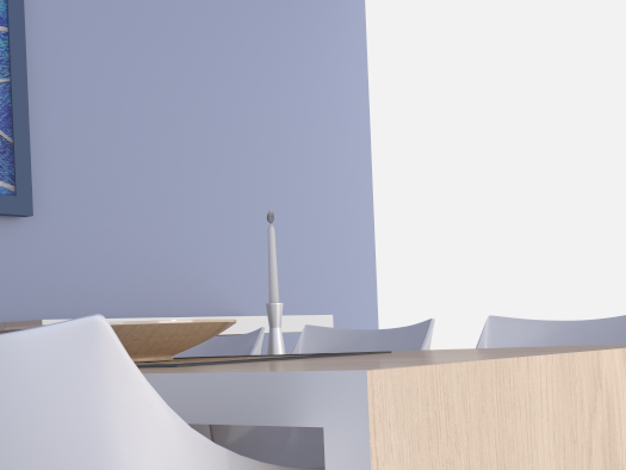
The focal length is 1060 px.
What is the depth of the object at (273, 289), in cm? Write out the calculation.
Endpoints: (273, 212), (276, 355)
True size: about 33.7 cm
Size in pixels = sqrt((276 - 273)^2 + (355 - 212)^2) = 143 px
Depth = focal length * true size / size in pixels = 1060 * 33.7 / 143 = 249.8 cm
